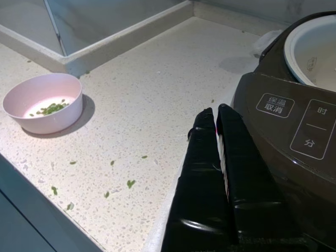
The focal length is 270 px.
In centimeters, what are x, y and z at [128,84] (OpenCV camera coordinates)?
(-7.5, -8.1, 54.1)

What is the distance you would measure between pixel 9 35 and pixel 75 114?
12.87 inches

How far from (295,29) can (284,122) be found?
0.638 ft

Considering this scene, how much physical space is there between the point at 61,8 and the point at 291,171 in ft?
1.62

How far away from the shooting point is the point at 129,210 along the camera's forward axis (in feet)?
1.13

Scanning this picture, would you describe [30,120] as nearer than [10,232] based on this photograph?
Yes

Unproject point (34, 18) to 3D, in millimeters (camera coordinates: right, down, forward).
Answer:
(-246, -200, 536)

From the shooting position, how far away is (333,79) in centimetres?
36.9

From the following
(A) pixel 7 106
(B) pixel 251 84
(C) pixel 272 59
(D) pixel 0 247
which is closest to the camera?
(B) pixel 251 84

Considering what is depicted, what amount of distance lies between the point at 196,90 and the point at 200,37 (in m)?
0.22

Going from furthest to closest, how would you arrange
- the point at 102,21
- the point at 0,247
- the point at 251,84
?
1. the point at 0,247
2. the point at 102,21
3. the point at 251,84

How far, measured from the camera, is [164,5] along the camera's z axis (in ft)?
2.26

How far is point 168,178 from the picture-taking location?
1.220 ft

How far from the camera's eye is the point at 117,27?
606 millimetres

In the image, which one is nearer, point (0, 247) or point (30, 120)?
point (30, 120)

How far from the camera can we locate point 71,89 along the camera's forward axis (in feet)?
1.64

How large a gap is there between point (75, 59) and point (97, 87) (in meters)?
0.07

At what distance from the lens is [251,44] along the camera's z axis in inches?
24.74

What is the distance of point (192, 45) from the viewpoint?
638mm

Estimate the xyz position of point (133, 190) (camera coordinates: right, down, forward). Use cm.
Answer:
(-4.5, 8.4, 36.4)

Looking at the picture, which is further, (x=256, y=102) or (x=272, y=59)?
(x=272, y=59)

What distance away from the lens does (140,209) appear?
13.48 inches

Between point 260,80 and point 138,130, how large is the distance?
275mm
